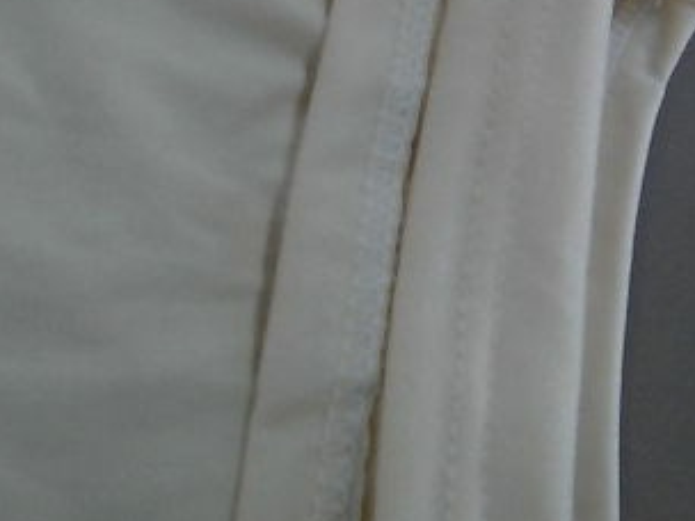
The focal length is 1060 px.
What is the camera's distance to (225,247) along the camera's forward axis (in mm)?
181

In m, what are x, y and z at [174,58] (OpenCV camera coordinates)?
(-0.030, -0.036, 0.186)

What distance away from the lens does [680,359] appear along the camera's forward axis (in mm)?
202

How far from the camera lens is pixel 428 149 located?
194 millimetres

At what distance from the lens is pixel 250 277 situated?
18.1 centimetres

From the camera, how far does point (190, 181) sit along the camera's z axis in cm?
18.2

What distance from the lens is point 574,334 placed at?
0.629ft

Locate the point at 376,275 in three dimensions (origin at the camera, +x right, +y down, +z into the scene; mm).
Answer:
(5, 3, 187)

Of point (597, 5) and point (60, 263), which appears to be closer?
point (60, 263)

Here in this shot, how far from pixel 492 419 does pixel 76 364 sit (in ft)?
0.231

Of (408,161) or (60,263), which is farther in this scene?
(408,161)

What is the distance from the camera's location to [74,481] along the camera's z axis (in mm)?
168

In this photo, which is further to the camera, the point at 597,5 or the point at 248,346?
the point at 597,5

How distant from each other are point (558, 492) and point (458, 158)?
6.2 cm

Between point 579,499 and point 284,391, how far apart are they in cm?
5.6

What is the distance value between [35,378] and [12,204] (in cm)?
2.8

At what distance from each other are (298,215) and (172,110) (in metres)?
0.028

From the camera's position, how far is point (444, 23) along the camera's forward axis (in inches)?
7.88

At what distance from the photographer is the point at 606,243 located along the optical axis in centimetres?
19.7

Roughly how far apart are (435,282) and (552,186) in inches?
1.15

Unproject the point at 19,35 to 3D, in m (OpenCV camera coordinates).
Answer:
(-0.055, -0.038, 0.179)
